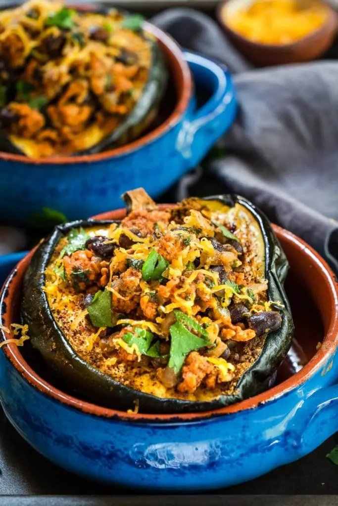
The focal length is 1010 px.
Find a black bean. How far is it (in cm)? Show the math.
Location: (265, 321)
Opposite edges: (248, 324), (281, 318)
Size in pixels = sqrt((281 - 248)**2 + (324 - 318)**2) = 34 px
Actual size ~ 1.5 cm
Depth = focal length * actual size / size in pixels = 1010 * 1.5 / 34 = 44.6 cm
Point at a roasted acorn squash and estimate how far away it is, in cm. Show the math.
Location: (163, 305)
Opposite edges: (23, 311), (287, 301)
Size in pixels = sqrt((287 - 23)**2 + (311 - 301)**2) = 264 px
Actual size ~ 11.6 cm
Depth = focal length * actual size / size in pixels = 1010 * 11.6 / 264 = 44.4 cm
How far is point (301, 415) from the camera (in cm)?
43.9
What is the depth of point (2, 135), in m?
0.607
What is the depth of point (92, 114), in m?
0.625
